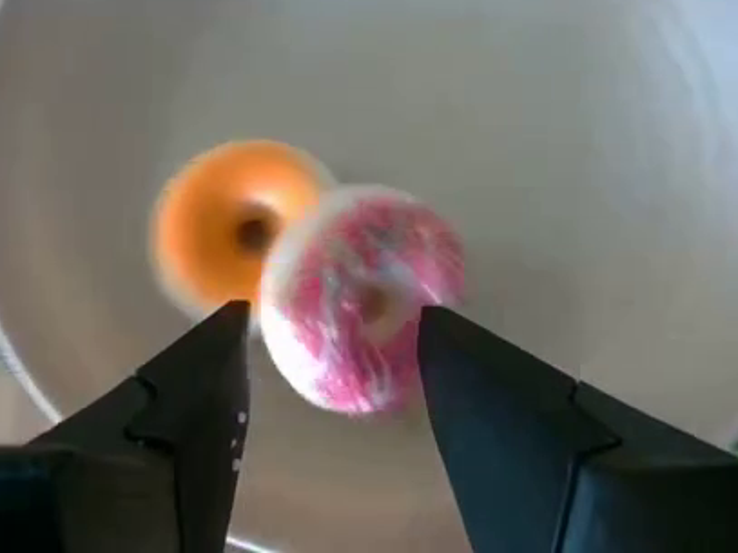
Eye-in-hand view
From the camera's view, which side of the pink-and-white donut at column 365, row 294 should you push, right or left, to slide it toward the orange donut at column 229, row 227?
right

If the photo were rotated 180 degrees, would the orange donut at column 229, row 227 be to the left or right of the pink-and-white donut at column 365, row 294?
right

